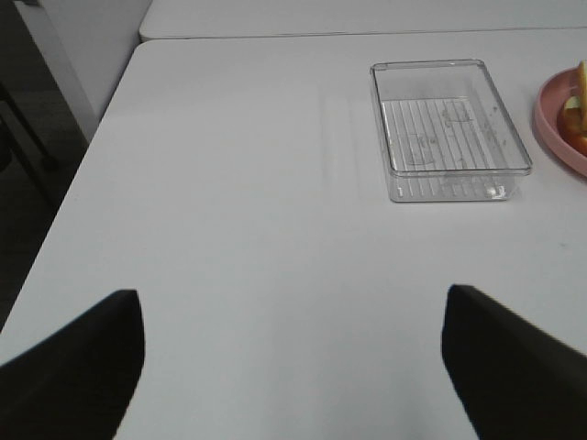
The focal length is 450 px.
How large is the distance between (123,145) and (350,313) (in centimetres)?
33.8

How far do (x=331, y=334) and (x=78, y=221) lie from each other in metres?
0.28

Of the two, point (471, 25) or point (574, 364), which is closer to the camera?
point (574, 364)

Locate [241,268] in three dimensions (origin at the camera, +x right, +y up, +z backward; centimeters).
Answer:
(-4.7, -6.4, -42.3)

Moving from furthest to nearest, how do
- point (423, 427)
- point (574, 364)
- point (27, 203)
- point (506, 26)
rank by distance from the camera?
1. point (27, 203)
2. point (506, 26)
3. point (423, 427)
4. point (574, 364)

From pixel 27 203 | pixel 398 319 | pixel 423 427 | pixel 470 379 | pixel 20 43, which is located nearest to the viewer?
pixel 470 379

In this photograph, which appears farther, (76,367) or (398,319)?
(398,319)

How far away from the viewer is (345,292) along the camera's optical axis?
1.318ft

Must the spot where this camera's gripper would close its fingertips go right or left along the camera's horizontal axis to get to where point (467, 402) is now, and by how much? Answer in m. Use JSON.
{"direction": "right", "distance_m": 0.042}

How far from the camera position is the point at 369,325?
381 millimetres

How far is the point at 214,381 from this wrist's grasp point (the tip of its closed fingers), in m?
0.27

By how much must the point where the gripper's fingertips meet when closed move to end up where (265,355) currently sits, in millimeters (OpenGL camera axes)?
(-21, -94, -247)

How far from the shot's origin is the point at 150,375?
0.36m

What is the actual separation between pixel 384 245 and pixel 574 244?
0.18 meters

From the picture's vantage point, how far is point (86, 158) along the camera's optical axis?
0.53 meters

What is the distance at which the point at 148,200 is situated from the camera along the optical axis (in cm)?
48.4

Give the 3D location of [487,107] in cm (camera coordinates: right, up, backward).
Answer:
(22.3, 10.5, -51.9)

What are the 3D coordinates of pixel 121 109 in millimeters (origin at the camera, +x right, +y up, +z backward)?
(-221, 117, -590)

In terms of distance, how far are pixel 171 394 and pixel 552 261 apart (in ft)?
1.15

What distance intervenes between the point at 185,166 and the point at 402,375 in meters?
0.32

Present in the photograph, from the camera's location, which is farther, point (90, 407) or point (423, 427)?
point (423, 427)

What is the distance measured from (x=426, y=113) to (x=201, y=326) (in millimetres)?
370

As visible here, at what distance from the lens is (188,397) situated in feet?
1.14

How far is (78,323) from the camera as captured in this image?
97mm

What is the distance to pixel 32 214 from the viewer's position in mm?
1460

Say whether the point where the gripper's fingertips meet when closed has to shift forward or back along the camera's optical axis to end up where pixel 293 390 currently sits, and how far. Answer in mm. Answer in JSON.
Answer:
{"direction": "forward", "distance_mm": 227}

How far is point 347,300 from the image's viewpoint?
0.40 metres
